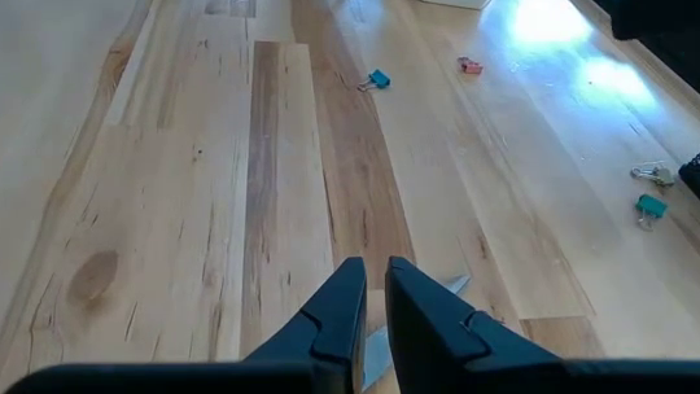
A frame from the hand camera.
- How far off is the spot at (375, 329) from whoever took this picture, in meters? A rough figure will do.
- 0.19 m
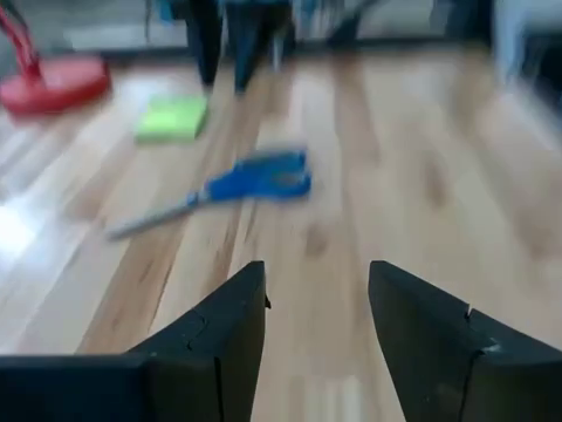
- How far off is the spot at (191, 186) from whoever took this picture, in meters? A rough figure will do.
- 0.37 m
